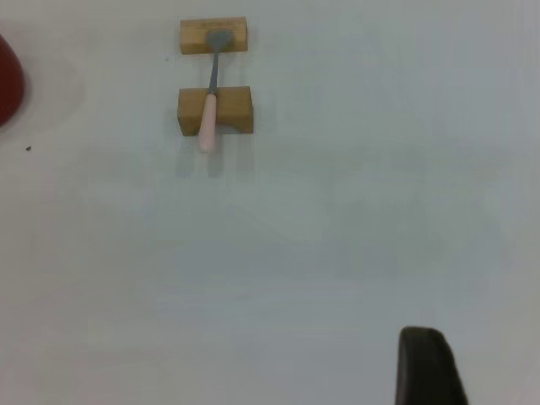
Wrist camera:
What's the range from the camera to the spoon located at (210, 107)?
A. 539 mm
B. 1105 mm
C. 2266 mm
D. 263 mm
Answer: A
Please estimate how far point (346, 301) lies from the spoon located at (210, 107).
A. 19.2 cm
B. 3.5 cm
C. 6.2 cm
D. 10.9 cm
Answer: A
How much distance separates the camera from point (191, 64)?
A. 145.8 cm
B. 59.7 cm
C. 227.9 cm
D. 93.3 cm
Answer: B
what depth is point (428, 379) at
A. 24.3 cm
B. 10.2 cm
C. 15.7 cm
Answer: B
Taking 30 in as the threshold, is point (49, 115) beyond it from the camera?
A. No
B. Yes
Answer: A
